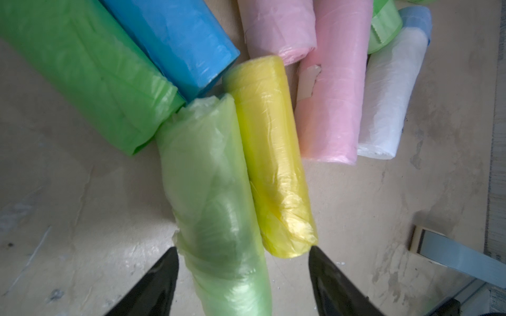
To centre the white roll near (394, 65) in view, should the wrist camera pan right or left?
Answer: right
Within the frame, could more equal-width items be lined up side by side to the left of the pink roll near (332, 67) than to its right?
Answer: yes
If I pad the canvas so the white roll near (394, 65) ends up centred, which side needs the extra padding, left or right?
Answer: right
Someone who gets it right says the pink roll near (332, 67) is on which side of the gripper in the camera view, left or right?
Answer: right
